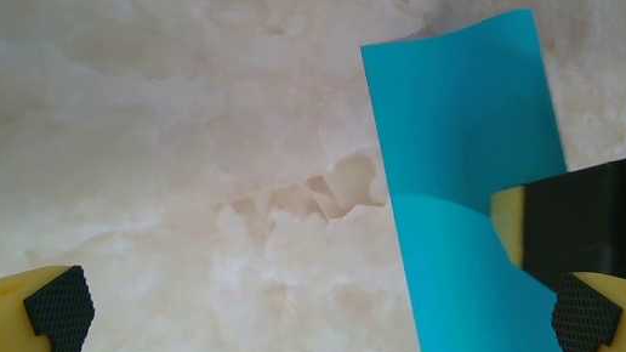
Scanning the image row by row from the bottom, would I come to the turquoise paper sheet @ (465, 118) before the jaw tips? no
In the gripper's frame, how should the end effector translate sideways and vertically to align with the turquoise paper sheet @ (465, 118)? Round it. right by 0.08 meters; down by 0.04 meters
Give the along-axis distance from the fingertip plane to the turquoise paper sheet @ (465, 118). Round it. 0.17 meters
